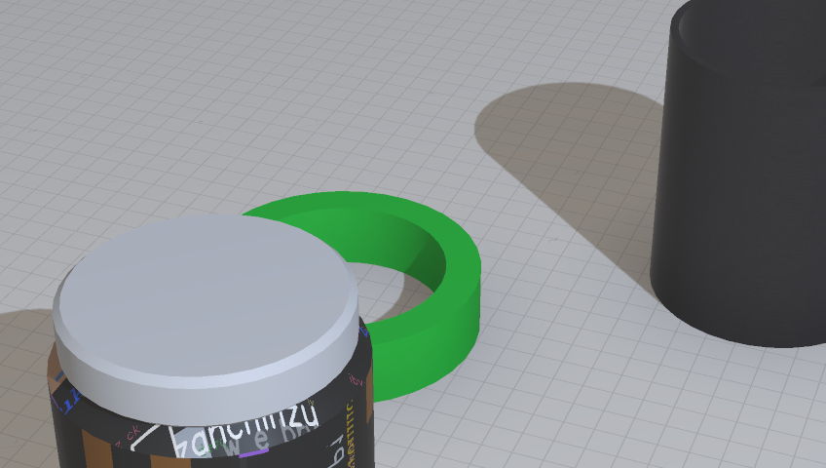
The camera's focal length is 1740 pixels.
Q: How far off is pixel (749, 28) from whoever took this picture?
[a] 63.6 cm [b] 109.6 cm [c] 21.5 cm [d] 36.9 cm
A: a
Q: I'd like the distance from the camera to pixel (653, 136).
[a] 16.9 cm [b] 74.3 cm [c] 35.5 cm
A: b
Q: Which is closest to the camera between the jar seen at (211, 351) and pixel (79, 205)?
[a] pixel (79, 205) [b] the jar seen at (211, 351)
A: b
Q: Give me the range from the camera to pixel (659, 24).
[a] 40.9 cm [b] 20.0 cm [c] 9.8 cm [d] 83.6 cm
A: d
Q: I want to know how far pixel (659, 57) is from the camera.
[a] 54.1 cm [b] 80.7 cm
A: b
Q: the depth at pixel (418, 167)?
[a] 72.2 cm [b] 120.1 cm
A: a
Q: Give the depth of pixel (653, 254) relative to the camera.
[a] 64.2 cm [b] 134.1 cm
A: a
